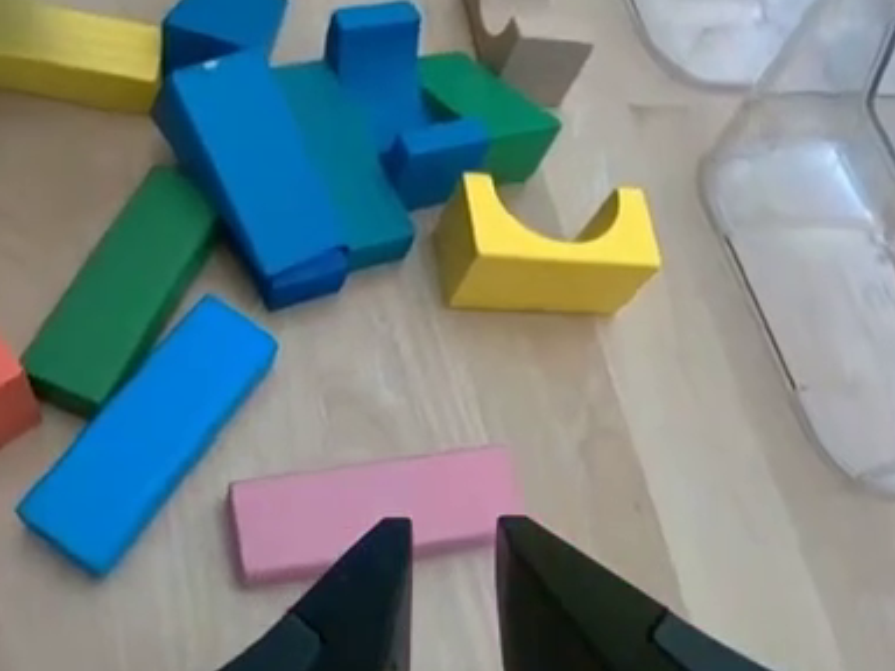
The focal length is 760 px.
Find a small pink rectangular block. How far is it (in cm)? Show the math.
Location: (306, 513)
Edges: (237, 535), (518, 493)
Size in pixels = sqrt((518 - 237)^2 + (535 - 493)^2) = 284 px
True size ≈ 7.6 cm
Distance = focal length * true size / size in pixels = 760 * 7.6 / 284 = 20.3 cm
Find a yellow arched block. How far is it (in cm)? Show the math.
Location: (506, 269)
Edges: (434, 239), (655, 248)
Size in pixels = sqrt((655 - 434)^2 + (248 - 239)^2) = 221 px
True size ≈ 6.8 cm
Distance = focal length * true size / size in pixels = 760 * 6.8 / 221 = 23.4 cm
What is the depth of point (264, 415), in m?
0.214
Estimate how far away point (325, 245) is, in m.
0.219
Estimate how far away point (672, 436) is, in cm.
24.2
